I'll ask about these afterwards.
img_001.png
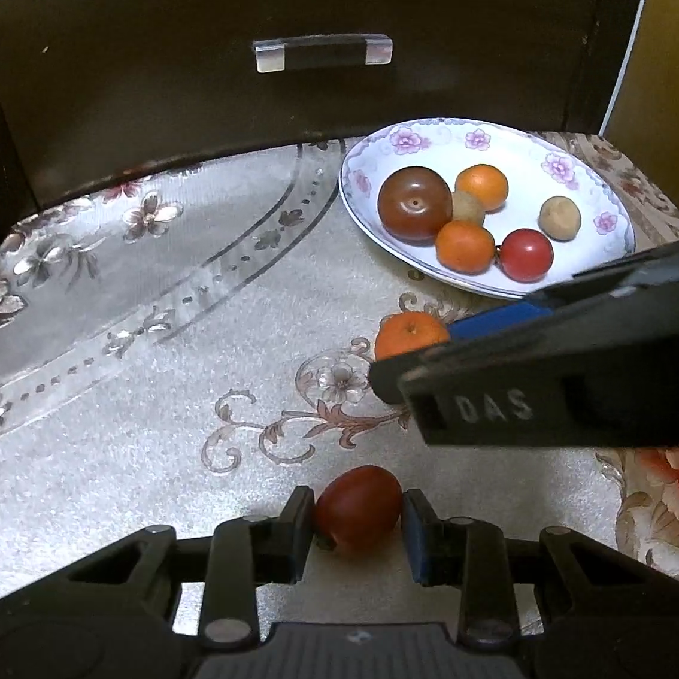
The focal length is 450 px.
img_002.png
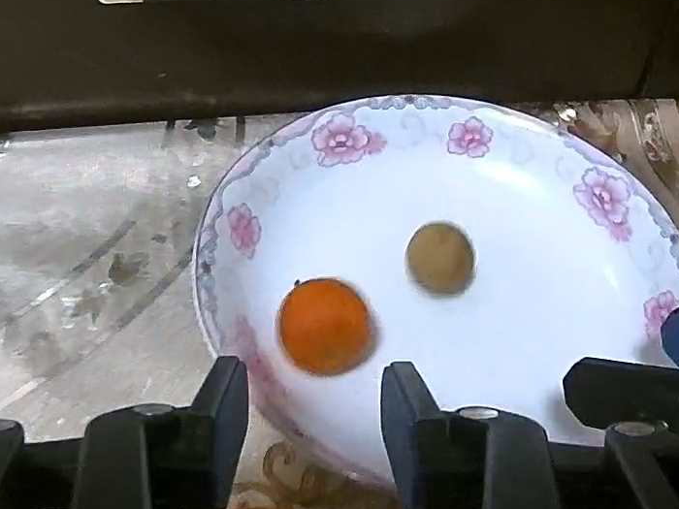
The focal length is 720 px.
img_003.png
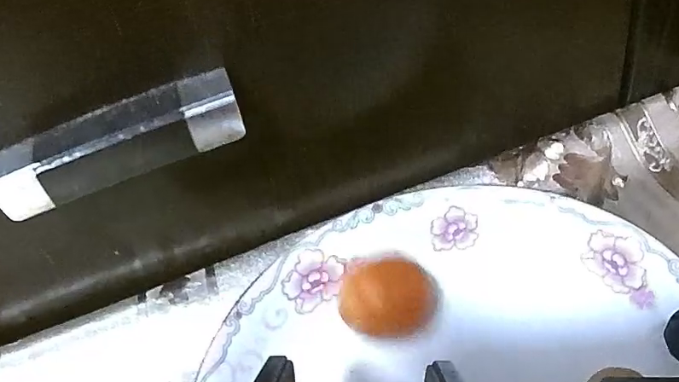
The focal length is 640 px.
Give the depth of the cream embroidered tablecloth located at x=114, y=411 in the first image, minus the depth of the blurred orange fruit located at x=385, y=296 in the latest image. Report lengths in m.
-0.033 m
